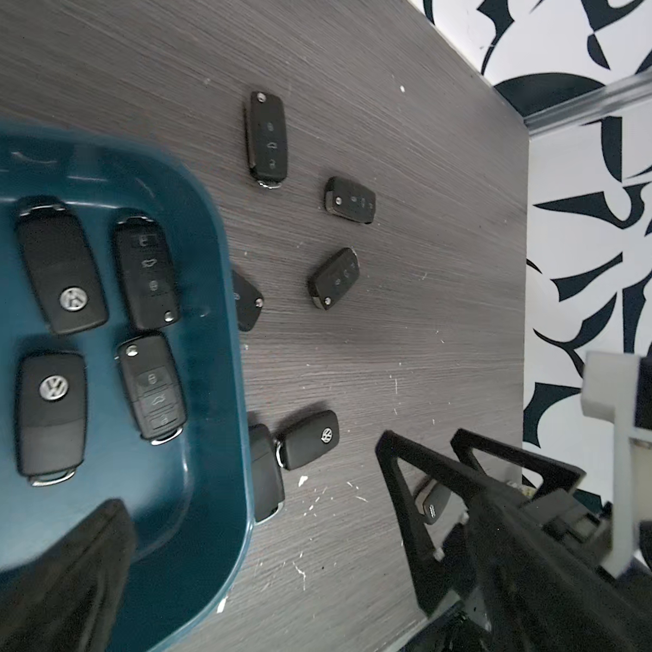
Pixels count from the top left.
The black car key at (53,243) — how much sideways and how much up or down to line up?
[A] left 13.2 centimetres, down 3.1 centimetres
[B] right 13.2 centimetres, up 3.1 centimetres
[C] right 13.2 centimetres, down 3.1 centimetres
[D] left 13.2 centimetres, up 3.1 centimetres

D

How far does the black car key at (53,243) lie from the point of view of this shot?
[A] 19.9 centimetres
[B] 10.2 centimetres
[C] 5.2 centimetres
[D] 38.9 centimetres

A

